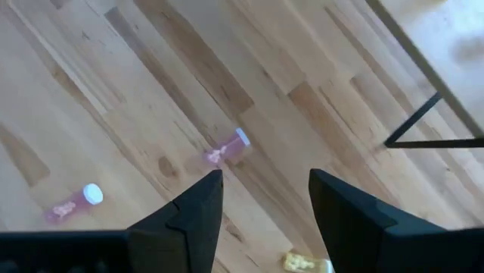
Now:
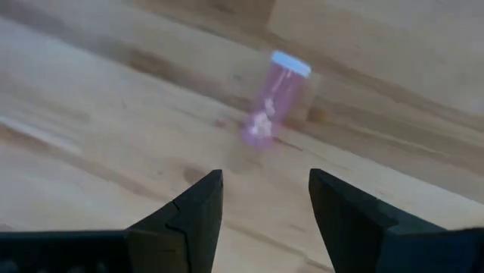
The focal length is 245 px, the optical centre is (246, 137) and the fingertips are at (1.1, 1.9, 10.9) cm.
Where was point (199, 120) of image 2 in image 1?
[185, 136]
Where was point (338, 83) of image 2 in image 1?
[257, 156]
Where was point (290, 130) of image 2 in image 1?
[226, 166]
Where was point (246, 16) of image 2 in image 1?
[235, 105]
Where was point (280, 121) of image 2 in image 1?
[224, 159]
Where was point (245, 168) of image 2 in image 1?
[194, 173]
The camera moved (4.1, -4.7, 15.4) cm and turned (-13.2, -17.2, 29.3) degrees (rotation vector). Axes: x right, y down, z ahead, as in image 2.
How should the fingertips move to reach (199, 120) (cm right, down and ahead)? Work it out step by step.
Match in image 1: (185, 136)
Lens distortion: small
With the camera's turn undone = (185, 136) rotated by (13.2, 17.2, -29.3) degrees = (250, 93)
Parallax in x = 250 - 199 = 51 px
Pixels from centre = 250 - 246 = 4 px
Depth = (focal length * move right - pixels from centre * move ahead) / parallax = (245 * 4.1 - 4 * 15.4) / 51 = (1004.5 - 61.6) / 51 = 942.9 / 51 = 18.5 cm
Right of the camera = (x - centre x) * depth / focal length = (199 - 246) * 18.5 / 245 = -3.5 cm
Down from the camera = (y - centre y) * depth / focal length = (120 - 137) * 18.5 / 245 = -1.3 cm
From the fingertips = (right, down, depth) - fingertips = (-3.5, -1.3, 18.5) - (1.1, 1.9, 10.9) = (-4.6, -3.2, 7.6) cm
Is that point where the fingertips would close? no
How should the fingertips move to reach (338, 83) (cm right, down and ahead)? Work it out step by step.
Match in image 1: (257, 156)
Lens distortion: small
With the camera's turn undone = (257, 156) rotated by (13.2, 17.2, -29.3) degrees = (325, 73)
Parallax in x = 325 - 338 = -13 px
Pixels from centre = 325 - 246 = 79 px
Depth = (focal length * move right - pixels from centre * move ahead) / parallax = (245 * 4.1 - 79 * 15.4) / (-13) = (1004.5 - 1216.6) / (-13) = -212.1 / (-13) = 16.3 cm
Right of the camera = (x - centre x) * depth / focal length = (338 - 246) * 16.3 / 245 = 6.1 cm
Down from the camera = (y - centre y) * depth / focal length = (83 - 137) * 16.3 / 245 = -3.6 cm
From the fingertips = (right, down, depth) - fingertips = (6.1, -3.6, 16.3) - (1.1, 1.9, 10.9) = (5.0, -5.5, 5.4) cm
Is that point where the fingertips would close? no
